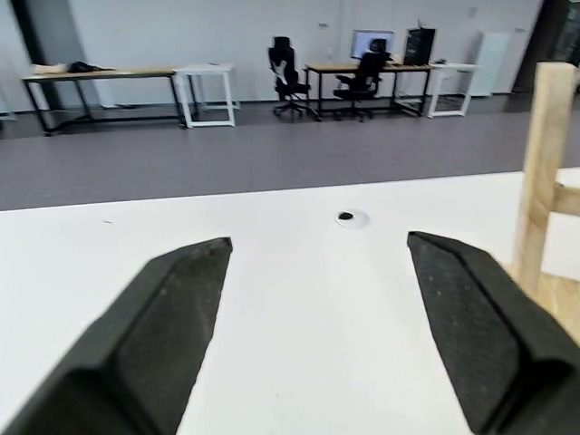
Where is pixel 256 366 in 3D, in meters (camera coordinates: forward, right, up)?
(0.265, -0.049, -0.131)

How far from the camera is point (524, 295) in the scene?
5.9cm

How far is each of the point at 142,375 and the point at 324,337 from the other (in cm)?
25.9

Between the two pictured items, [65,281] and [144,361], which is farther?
[65,281]

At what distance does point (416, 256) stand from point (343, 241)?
346 mm

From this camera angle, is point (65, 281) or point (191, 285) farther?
point (65, 281)

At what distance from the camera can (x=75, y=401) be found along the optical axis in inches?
1.71

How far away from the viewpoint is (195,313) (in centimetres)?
7.3

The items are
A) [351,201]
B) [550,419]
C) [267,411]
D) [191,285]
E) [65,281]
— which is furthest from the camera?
[351,201]

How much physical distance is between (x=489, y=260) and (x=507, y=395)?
0.101 ft

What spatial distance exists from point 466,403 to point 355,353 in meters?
0.227

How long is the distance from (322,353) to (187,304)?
9.32 inches

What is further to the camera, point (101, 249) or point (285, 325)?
point (101, 249)

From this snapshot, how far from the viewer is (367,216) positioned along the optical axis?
19.75 inches

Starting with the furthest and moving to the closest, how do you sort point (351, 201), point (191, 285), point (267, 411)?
1. point (351, 201)
2. point (267, 411)
3. point (191, 285)

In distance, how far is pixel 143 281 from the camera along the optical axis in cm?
6.4

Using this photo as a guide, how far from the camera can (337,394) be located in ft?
0.801

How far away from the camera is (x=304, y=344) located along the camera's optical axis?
284 mm

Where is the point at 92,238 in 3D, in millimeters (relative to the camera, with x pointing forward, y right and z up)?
(438, -342, -12)

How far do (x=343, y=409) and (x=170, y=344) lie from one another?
223 mm

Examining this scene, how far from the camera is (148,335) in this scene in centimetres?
5.5

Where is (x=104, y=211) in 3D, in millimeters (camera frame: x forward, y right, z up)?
(505, -372, 36)

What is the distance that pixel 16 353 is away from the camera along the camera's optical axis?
272 millimetres
